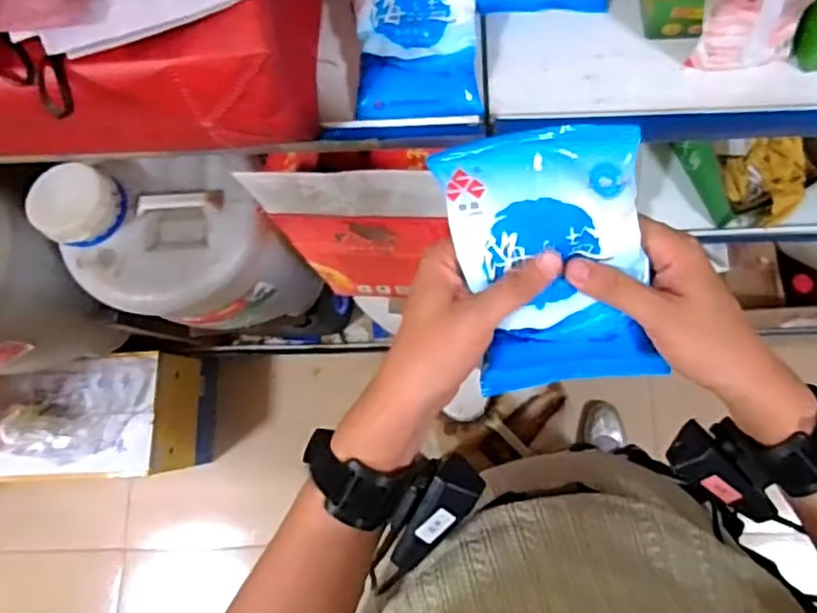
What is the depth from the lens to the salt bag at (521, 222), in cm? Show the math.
Opposite edges: (532, 129), (564, 380)
Physical span across the view ≈ 14.7 cm
Span in the image = sqrt((564 - 532)^2 + (380 - 129)^2) = 253 px
Focal length ≈ 630 px
Depth = focal length * physical span / span in the image = 630 * 14.7 / 253 = 36.6 cm
